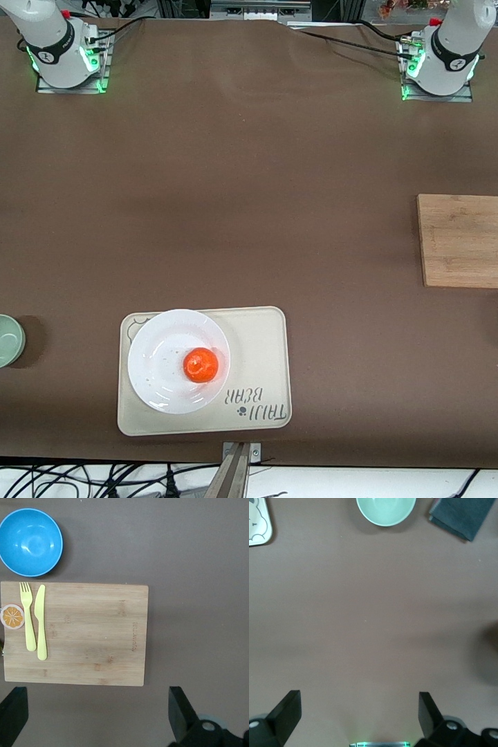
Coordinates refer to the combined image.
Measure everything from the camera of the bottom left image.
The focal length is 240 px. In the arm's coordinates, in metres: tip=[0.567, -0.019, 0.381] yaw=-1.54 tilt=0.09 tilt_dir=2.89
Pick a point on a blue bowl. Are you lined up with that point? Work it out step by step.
Blue bowl: pixel (29, 542)
Where the gripper would land: (113, 599)
Offset right in the picture ≈ -0.179 m
Offset up in the picture ≈ 0.130 m
Picture right, in the arm's axes = (cos(yaw), sin(yaw)) = (cos(-1.54), sin(-1.54)) = (0.031, -1.000)
Picture up, in the arm's axes = (-sin(yaw), cos(yaw)) = (1.000, 0.031)
Move = offset right * picture right + offset up * picture up = -0.179 * (0.031, -1.000) + 0.130 * (1.000, 0.031) = (0.124, 0.183) m
Target = tip + move = (0.567, -0.019) + (0.124, 0.183) = (0.691, 0.164) m
Length of the move = sqrt(0.124^2 + 0.183^2) = 0.221 m
Lined up (within 0.02 m)? 0.221 >= 0.02, so no
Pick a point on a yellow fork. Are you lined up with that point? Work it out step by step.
Yellow fork: pixel (28, 617)
Where the gripper would land: (113, 599)
Offset right in the picture ≈ -0.190 m
Offset up in the picture ≈ -0.035 m
Picture right, in the arm's axes = (cos(yaw), sin(yaw)) = (cos(-1.54), sin(-1.54)) = (0.031, -1.000)
Picture up, in the arm's axes = (-sin(yaw), cos(yaw)) = (1.000, 0.031)
Move = offset right * picture right + offset up * picture up = -0.190 * (0.031, -1.000) + (-0.035) * (1.000, 0.031) = (-0.041, 0.189) m
Target = tip + move = (0.567, -0.019) + (-0.041, 0.189) = (0.526, 0.170) m
Length of the move = sqrt((-0.041)^2 + 0.189^2) = 0.193 m
Lined up (within 0.02 m)? 0.193 >= 0.02, so no
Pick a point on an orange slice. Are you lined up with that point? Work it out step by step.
Orange slice: pixel (12, 617)
Where the gripper would land: (113, 599)
Offset right in the picture ≈ -0.229 m
Offset up in the picture ≈ -0.035 m
Picture right, in the arm's axes = (cos(yaw), sin(yaw)) = (cos(-1.54), sin(-1.54)) = (0.031, -1.000)
Picture up, in the arm's axes = (-sin(yaw), cos(yaw)) = (1.000, 0.031)
Move = offset right * picture right + offset up * picture up = -0.229 * (0.031, -1.000) + (-0.035) * (1.000, 0.031) = (-0.042, 0.228) m
Target = tip + move = (0.567, -0.019) + (-0.042, 0.228) = (0.525, 0.209) m
Length of the move = sqrt((-0.042)^2 + 0.228^2) = 0.232 m
Lined up (within 0.02 m)? 0.232 >= 0.02, so no
